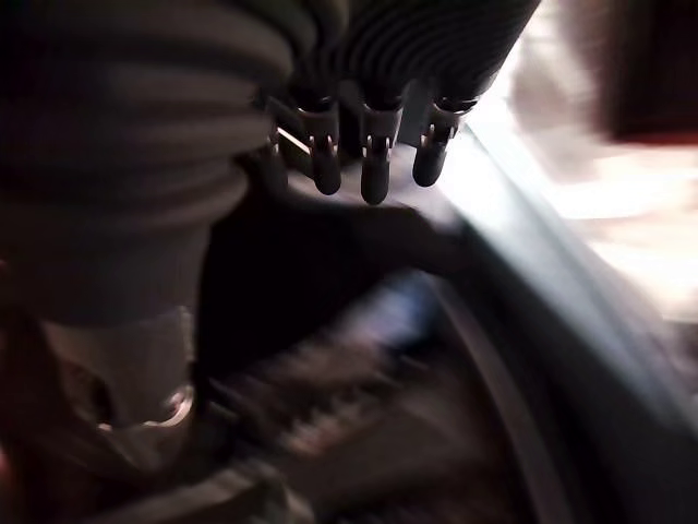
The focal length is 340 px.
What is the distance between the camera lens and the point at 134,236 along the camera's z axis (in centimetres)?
6.8

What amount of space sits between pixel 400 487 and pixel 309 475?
41mm

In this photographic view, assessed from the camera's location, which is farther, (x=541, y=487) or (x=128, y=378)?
(x=541, y=487)

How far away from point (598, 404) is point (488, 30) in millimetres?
181

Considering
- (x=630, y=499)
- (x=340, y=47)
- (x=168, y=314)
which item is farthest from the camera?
(x=630, y=499)

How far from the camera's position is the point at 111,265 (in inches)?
2.83

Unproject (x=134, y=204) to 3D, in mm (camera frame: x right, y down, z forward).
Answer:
(-37, -14, 64)

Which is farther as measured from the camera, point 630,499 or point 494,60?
point 630,499

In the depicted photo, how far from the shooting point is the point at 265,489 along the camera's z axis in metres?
0.15

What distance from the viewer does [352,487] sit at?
15.4cm

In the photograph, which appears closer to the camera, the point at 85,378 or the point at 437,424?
the point at 85,378

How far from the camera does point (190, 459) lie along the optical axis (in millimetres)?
161

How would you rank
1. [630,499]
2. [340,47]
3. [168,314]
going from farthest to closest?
[630,499] > [168,314] > [340,47]

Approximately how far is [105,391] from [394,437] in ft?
0.40

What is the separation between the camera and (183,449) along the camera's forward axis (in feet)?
0.50

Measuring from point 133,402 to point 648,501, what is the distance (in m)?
0.22

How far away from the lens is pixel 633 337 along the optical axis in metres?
0.17

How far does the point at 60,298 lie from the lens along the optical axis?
0.07 metres

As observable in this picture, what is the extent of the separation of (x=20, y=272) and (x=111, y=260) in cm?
1.8

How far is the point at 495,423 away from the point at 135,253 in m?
0.17

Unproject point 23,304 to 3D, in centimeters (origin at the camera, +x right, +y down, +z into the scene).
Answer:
(-7.0, 0.6, 7.8)

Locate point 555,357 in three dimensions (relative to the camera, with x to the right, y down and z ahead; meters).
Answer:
(0.113, 0.040, 0.175)

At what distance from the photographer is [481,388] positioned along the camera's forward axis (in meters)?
0.17
